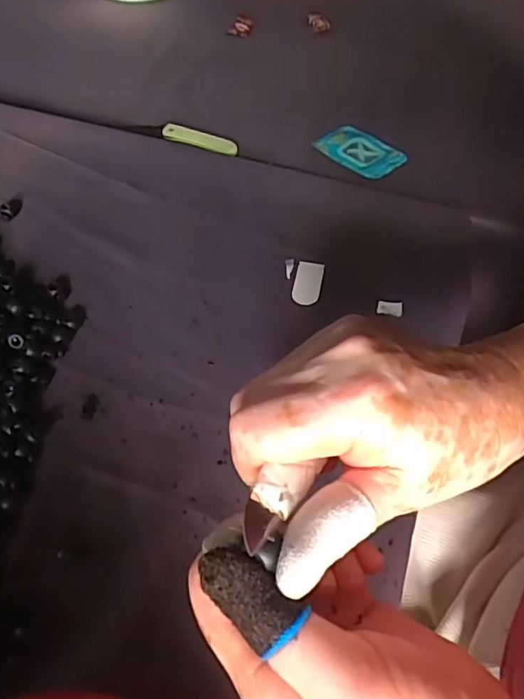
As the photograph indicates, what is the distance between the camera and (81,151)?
56.9 centimetres

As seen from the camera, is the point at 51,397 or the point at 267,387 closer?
the point at 267,387

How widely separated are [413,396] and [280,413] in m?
0.048

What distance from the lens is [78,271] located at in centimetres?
47.5

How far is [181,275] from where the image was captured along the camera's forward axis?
0.481 metres

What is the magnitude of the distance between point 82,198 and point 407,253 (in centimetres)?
33.4

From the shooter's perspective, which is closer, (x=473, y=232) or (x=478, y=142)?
(x=473, y=232)

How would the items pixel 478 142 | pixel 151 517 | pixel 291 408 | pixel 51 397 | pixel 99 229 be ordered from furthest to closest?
pixel 478 142 > pixel 99 229 > pixel 51 397 > pixel 151 517 > pixel 291 408

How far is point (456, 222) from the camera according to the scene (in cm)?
54.7

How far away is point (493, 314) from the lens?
0.564m

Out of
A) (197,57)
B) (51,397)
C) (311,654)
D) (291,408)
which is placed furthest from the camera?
(197,57)

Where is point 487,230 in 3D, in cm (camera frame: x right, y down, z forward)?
(22.4, -11.8, 54.6)

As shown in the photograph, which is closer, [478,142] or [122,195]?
[122,195]

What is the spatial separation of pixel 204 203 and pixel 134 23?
0.463 meters

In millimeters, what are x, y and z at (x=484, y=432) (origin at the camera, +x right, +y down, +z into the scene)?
(82, 30, 204)

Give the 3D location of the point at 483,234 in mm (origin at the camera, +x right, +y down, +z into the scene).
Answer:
(220, -115, 549)

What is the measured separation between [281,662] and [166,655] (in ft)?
0.573

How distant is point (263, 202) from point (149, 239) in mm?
123

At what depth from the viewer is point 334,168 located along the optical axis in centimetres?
58.8

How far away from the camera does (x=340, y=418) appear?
18.4 centimetres

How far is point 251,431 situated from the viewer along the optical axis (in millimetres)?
186

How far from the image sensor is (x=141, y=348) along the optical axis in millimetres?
436

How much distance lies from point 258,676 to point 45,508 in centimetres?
22.9
